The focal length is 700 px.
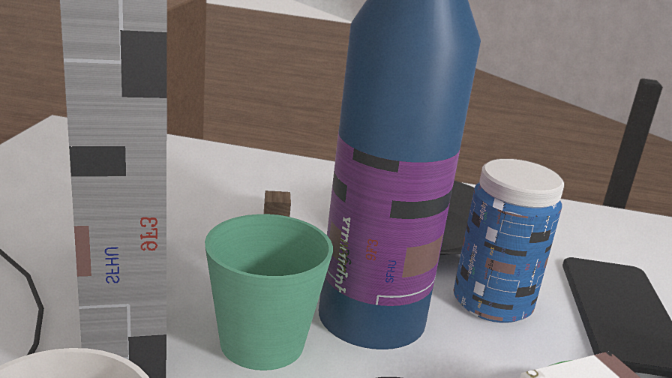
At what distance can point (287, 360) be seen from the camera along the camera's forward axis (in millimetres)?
496

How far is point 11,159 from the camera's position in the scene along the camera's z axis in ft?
2.500

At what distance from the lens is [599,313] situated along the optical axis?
0.590m

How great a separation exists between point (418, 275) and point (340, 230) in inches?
2.60

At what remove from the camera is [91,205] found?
401mm

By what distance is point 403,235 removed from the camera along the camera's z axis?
0.487 m

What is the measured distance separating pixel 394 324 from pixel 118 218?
0.221 metres

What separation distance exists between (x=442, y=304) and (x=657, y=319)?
18.3 cm

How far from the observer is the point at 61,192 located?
70.4 cm

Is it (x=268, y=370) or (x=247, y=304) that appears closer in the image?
(x=247, y=304)

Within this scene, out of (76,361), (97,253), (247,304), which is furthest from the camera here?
(247,304)

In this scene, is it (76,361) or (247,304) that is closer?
(76,361)

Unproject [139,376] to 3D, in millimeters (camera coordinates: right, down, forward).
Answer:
(-95, 90, 334)

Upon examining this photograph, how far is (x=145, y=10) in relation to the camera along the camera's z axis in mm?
361

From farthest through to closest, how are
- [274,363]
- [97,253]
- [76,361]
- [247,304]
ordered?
[274,363]
[247,304]
[97,253]
[76,361]

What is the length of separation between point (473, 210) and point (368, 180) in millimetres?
124

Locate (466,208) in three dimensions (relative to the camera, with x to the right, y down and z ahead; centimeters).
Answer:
(14.0, 2.1, 74.8)

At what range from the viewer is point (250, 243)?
1.718ft

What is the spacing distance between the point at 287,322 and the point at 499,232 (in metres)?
0.182

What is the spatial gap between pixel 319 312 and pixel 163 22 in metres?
0.277

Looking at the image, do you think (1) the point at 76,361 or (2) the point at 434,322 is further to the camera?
(2) the point at 434,322

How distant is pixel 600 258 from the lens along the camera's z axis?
697mm

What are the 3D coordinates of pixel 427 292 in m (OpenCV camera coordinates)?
(0.070, 0.078, 0.528)
